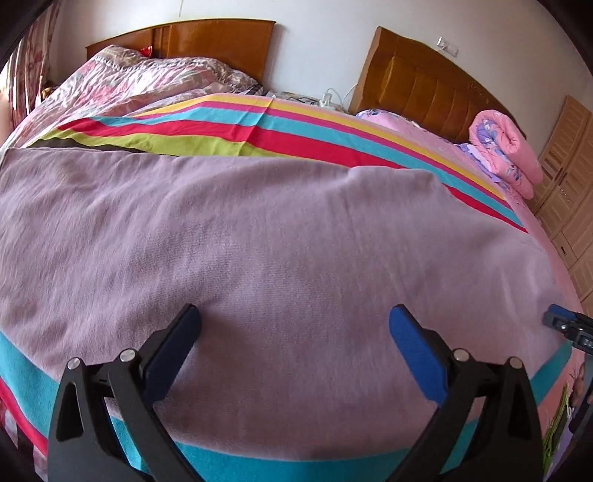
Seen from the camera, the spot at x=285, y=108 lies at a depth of 36.6 centimetres.
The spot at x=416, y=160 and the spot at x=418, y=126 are 111.6 centimetres apart.
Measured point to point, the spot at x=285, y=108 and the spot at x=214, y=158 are 26.3 centimetres apart.
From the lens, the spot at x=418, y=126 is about 113.9 centimetres away.
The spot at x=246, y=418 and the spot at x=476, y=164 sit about 170.6 centimetres from each other.
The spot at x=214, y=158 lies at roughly 17.6 centimetres from the camera.
